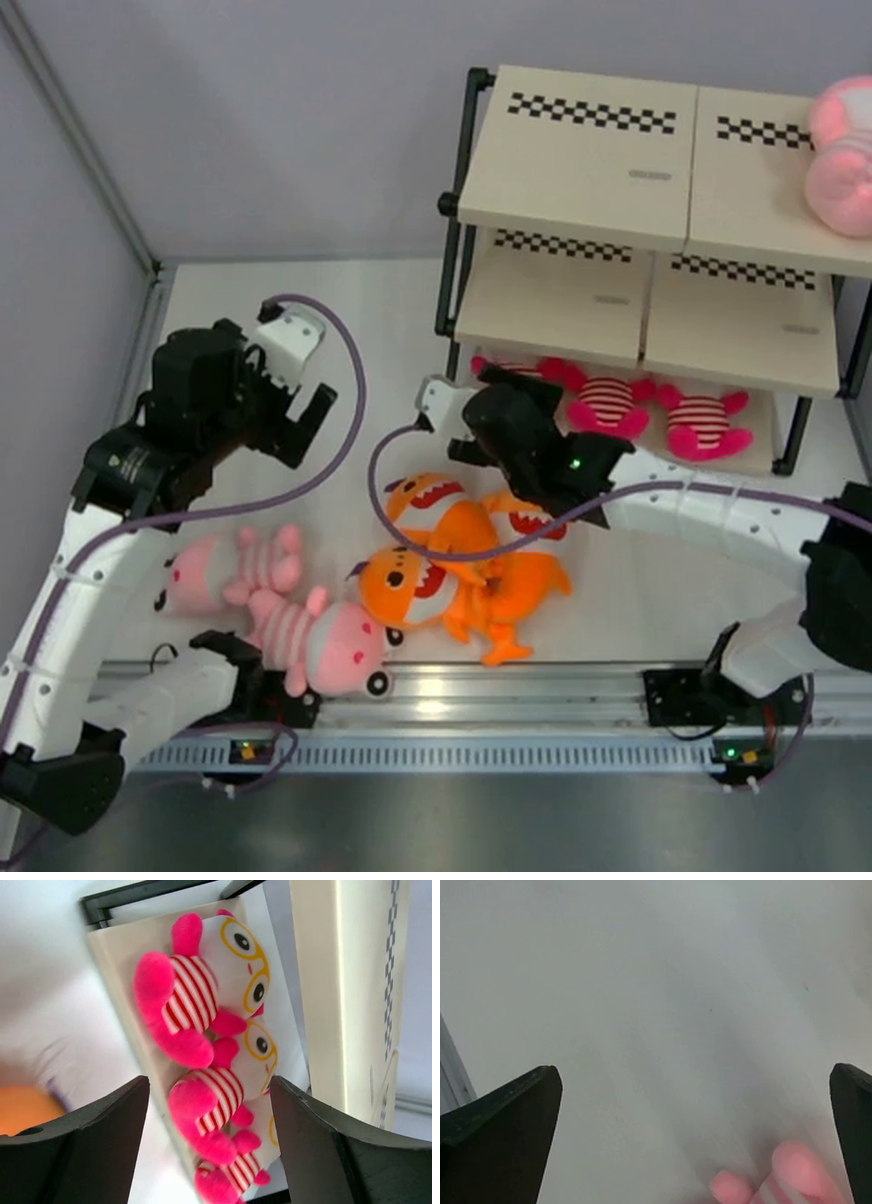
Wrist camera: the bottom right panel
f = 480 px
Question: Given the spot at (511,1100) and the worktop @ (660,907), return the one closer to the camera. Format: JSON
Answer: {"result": "spot at (511,1100)"}

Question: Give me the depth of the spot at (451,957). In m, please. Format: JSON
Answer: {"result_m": 0.545}

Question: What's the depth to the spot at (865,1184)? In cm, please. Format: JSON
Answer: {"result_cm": 11.8}

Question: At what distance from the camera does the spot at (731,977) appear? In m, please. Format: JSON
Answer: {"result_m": 0.420}

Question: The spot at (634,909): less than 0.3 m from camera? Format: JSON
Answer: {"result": false}

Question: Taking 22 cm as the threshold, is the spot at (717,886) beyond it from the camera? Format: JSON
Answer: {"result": true}

